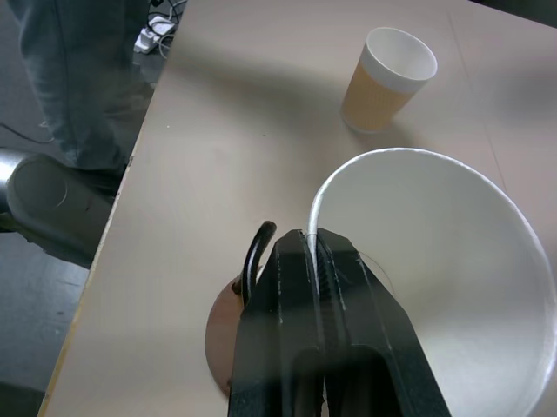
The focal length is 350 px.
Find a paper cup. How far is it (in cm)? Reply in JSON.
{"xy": [397, 62], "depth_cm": 35.0}
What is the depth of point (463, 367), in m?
0.112
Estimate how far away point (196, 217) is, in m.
0.273
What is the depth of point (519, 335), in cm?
10.3
